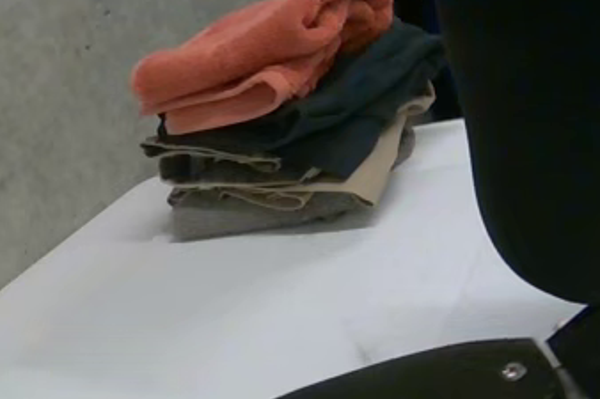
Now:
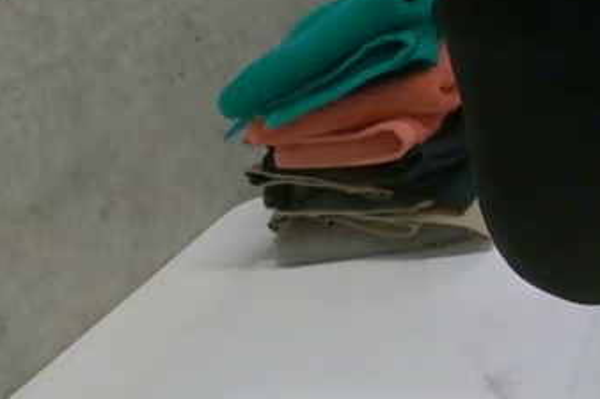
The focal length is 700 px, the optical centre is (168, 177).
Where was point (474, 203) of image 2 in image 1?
[362, 169]
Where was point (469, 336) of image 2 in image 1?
[345, 306]
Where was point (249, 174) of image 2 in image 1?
[144, 146]
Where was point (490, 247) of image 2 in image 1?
[375, 221]
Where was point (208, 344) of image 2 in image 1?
[96, 317]
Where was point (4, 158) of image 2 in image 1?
out of view
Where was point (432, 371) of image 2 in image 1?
[306, 340]
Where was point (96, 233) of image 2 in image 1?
out of view
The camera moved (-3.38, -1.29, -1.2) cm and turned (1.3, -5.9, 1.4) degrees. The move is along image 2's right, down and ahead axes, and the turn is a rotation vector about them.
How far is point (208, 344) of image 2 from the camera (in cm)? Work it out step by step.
Match in image 1: (96, 317)
Lens distortion: small
Corrected for the turn = (96, 317) rotated by (-1.3, 5.9, -1.4) degrees = (172, 334)
Disparity in x = 172 − 208 = -36 px
Pixels from centre = 172 − 168 = 4 px
Depth = (focal length × move right − pixels from centre × move ahead) / disparity = (700 × (-3.38) − 4 × (-1.2)) / (-36) = (-2366 − (-4.8)) / (-36) = -2361.2 / (-36) = 65.6 cm
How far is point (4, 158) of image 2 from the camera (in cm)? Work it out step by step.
Match in image 1: out of view, so can't triangulate
Estimated depth ≈ 79.2 cm
